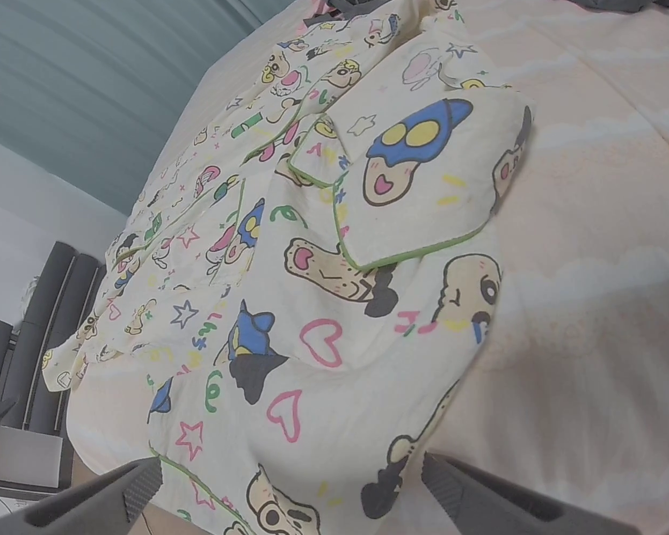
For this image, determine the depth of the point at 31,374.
The point at 31,374 lies at roughly 0.867 m from the camera.
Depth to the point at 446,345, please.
From the viewpoint of this photo, the point at 446,345 is 0.095 m away.
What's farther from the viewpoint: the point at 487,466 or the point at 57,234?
In terms of distance to the camera, between the point at 487,466 and the point at 57,234 the larger belongs to the point at 57,234.
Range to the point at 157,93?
Measured from the camera, the point at 157,93 is 1.287 m away.
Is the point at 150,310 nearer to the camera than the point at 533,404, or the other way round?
Looking at the point at 533,404 and the point at 150,310, the camera sits closer to the point at 533,404.
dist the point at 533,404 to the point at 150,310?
The segment joining the point at 533,404 and the point at 150,310 has a length of 0.280 m.
